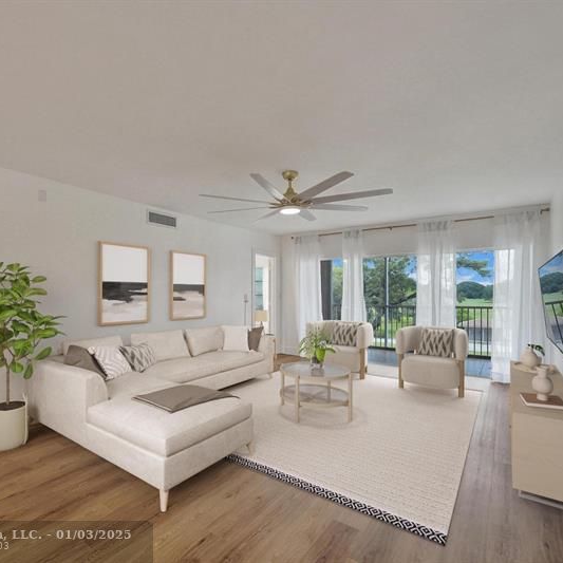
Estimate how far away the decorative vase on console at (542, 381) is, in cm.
256.0
